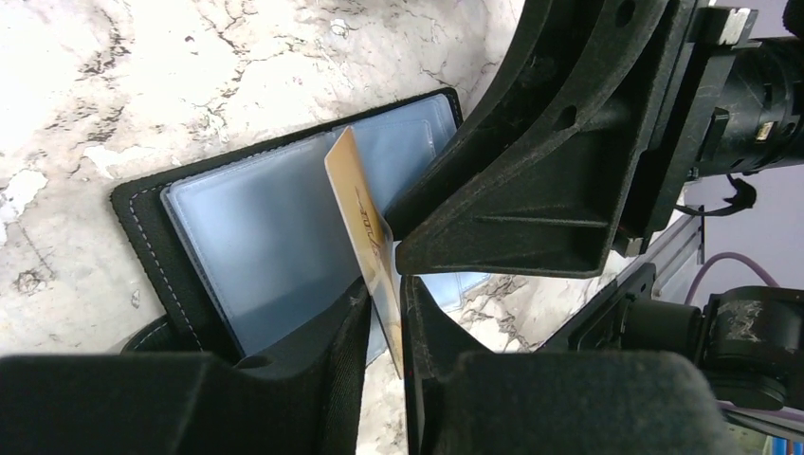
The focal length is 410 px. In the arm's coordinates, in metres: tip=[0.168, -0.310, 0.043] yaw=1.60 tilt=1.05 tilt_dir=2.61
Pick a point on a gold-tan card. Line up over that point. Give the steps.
Gold-tan card: pixel (367, 227)
Where the gripper would land: (332, 273)
Error right in the picture: about -0.003 m
Error up in the picture: about 0.020 m
Picture right, in the arm's axes = (cos(yaw), sin(yaw)) = (cos(1.60), sin(1.60)) = (-0.029, 1.000)
Picture up, in the arm's axes = (-sin(yaw), cos(yaw)) = (-1.000, -0.029)
Move = error right * picture right + error up * picture up = -0.003 * (-0.029, 1.000) + 0.020 * (-1.000, -0.029) = (-0.020, -0.004) m
Goal = tip + move = (0.168, -0.310) + (-0.020, -0.004) = (0.148, -0.314) m
Length of the move = sqrt((-0.020)^2 + (-0.004)^2) = 0.02040 m
Already lined up (within 0.02 m)? 0.02040 >= 0.02, so no
